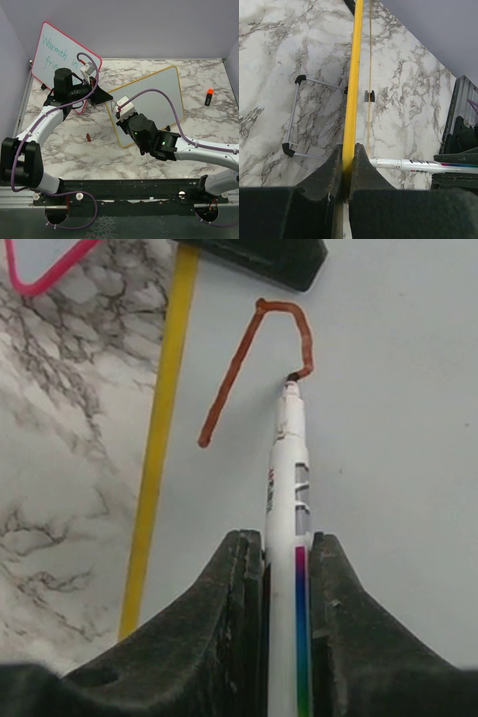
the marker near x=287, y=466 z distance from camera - 15.7 centimetres.
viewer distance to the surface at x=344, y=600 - 10.3 centimetres.
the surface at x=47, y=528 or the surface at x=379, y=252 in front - The surface at x=379, y=252.
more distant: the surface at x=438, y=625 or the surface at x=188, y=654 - The surface at x=438, y=625.
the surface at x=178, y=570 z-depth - 23.7 centimetres.
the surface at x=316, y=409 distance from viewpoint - 20.4 centimetres.
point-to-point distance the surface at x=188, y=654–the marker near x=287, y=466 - 7.9 centimetres.
